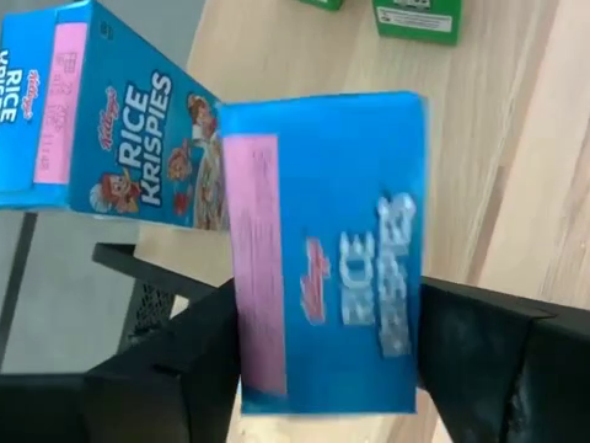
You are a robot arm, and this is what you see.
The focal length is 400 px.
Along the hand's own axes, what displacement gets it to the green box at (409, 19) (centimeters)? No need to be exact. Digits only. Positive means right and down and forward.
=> 5, -8, 12
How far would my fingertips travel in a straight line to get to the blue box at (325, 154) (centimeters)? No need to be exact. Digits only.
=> 4
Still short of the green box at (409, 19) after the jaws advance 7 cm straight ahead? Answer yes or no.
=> Yes.
